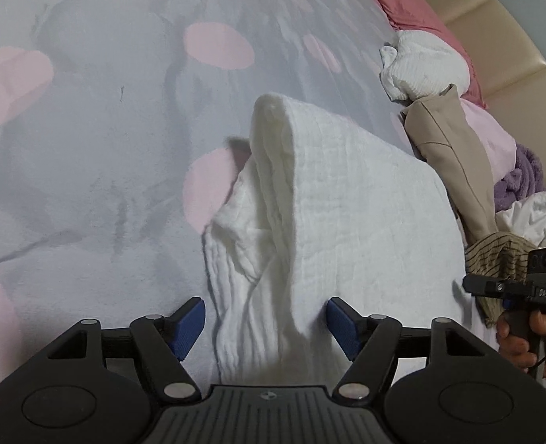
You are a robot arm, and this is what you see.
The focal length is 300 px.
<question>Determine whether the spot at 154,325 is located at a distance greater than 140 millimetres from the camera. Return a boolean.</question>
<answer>False</answer>
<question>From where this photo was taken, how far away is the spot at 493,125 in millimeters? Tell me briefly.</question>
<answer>Somewhere near 536 millimetres.</answer>
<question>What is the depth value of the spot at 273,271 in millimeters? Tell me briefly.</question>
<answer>It's 161 millimetres away.</answer>
